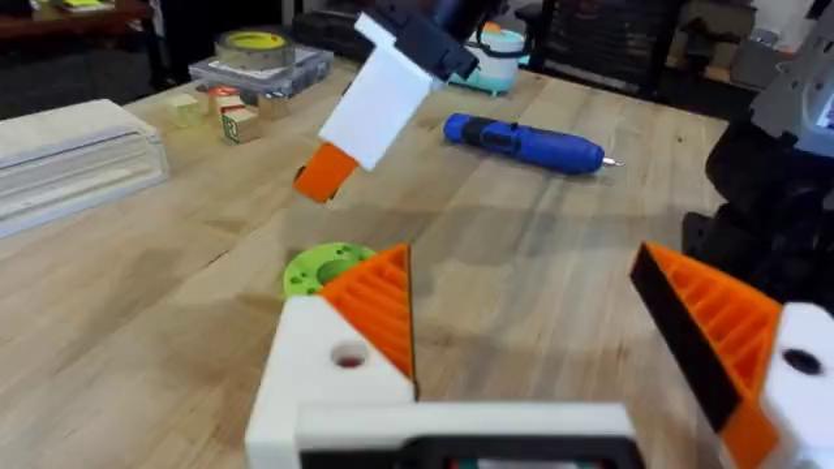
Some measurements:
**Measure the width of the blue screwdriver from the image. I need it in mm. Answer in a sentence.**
For the blue screwdriver, the width is 43 millimetres.

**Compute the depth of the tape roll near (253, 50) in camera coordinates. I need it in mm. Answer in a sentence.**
The picture puts the tape roll near (253, 50) at a depth of 667 millimetres.

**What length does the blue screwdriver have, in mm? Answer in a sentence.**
The true length of the blue screwdriver, not its pixel size, is 239 millimetres.

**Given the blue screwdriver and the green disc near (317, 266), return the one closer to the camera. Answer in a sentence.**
Between the blue screwdriver and the green disc near (317, 266), the one closer to the camera is the green disc.

